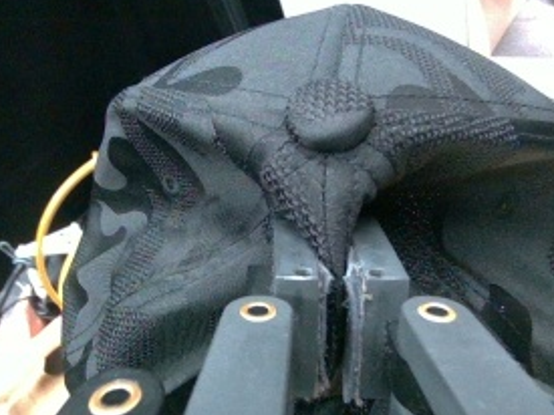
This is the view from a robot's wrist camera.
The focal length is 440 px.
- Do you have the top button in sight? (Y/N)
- Y.
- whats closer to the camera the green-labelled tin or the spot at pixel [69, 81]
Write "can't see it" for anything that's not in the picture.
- can't see it
